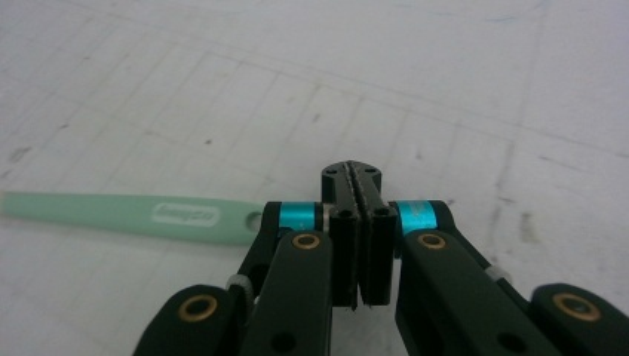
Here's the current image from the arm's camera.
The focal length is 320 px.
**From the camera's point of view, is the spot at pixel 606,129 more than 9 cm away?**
Yes

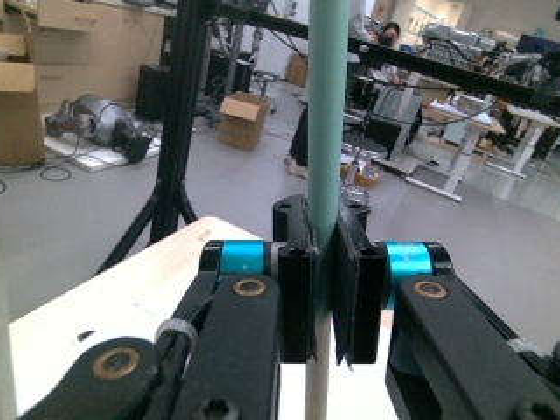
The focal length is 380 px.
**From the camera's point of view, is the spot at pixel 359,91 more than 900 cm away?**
No

